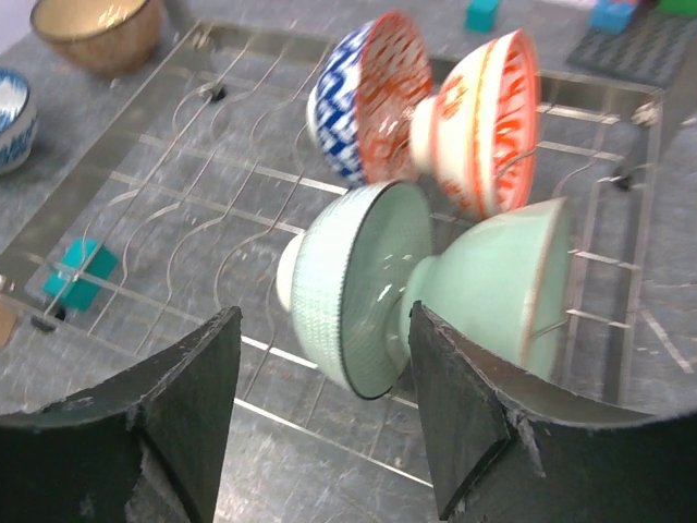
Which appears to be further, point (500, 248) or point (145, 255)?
point (145, 255)

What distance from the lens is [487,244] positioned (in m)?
0.20

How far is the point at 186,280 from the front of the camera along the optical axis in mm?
359

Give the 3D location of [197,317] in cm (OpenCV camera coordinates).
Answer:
(-11.1, 4.1, 34.2)

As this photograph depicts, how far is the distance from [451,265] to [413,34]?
17.8 centimetres

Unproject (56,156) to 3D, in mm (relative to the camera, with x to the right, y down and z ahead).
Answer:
(-287, -103, 448)

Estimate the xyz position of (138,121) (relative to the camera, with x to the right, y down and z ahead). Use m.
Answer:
(-0.171, -0.114, 0.375)

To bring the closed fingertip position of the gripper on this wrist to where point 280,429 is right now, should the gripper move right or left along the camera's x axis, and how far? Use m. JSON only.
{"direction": "left", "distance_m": 0.036}

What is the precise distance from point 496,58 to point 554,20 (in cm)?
29.8

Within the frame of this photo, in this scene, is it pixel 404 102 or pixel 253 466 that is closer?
pixel 253 466

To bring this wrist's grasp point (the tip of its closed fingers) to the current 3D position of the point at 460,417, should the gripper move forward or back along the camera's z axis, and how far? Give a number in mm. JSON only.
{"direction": "back", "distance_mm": 57}

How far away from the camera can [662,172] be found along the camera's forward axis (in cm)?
37.3

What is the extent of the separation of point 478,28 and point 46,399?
0.50m

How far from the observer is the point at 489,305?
0.592 feet

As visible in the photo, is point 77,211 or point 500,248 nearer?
point 500,248

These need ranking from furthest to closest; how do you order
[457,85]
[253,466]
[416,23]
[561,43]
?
[416,23] → [561,43] → [253,466] → [457,85]

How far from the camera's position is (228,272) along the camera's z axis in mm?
360

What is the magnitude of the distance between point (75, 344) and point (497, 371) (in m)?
0.34

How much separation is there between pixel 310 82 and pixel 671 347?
37.3 cm

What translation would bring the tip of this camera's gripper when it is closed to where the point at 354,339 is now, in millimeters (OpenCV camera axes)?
(10, 17, 59)

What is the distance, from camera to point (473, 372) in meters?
0.09

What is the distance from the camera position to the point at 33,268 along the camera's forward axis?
31.2 cm

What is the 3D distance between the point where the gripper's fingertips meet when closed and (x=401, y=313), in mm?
85

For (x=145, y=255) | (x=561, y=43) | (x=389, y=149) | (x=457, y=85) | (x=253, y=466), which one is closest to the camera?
(x=457, y=85)

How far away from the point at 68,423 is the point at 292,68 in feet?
1.57

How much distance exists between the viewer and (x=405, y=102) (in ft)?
1.14

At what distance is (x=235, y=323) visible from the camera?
0.14 m
